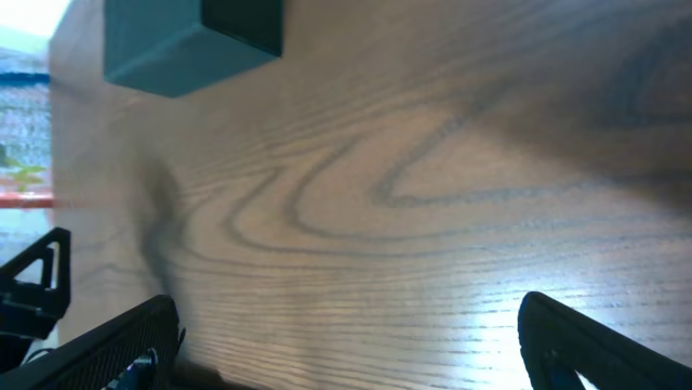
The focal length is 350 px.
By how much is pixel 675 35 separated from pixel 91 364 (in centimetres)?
23.7

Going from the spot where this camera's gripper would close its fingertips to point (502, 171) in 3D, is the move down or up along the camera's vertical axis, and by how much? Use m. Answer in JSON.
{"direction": "up", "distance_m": 0.047}

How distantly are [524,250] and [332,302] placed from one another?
0.149 meters

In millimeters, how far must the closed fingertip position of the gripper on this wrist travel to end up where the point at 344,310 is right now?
184

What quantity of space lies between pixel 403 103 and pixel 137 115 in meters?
0.449

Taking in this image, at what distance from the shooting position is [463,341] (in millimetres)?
212

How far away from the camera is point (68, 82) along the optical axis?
755 millimetres

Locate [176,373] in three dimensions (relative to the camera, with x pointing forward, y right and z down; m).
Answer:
(0.435, -0.208, 0.225)

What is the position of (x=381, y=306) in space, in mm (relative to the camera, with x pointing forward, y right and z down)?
(249, 27, 80)

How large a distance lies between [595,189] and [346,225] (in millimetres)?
159

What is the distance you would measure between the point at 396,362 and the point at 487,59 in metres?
0.204

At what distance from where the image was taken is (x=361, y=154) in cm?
26.2

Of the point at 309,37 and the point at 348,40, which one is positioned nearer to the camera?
the point at 348,40

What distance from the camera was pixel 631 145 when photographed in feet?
0.537

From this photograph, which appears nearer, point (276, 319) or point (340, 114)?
point (340, 114)

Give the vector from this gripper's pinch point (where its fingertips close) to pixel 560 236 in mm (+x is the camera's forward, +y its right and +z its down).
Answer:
(86, 113, -12)

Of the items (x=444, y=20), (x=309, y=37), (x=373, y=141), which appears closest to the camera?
(x=444, y=20)

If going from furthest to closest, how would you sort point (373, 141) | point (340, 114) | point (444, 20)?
point (340, 114), point (373, 141), point (444, 20)

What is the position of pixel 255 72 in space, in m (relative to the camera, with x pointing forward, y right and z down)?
(0.344, -0.086, -0.119)

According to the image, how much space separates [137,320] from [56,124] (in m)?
0.988

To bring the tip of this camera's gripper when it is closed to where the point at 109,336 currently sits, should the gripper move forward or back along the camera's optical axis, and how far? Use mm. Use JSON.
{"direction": "back", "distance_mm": 25}

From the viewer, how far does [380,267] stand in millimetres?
250

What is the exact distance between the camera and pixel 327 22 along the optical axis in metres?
0.286

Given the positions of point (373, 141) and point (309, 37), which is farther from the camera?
point (309, 37)

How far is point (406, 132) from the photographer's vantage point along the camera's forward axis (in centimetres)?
23.9

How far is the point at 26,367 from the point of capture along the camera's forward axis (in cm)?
5.9

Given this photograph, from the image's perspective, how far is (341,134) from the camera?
0.902 ft
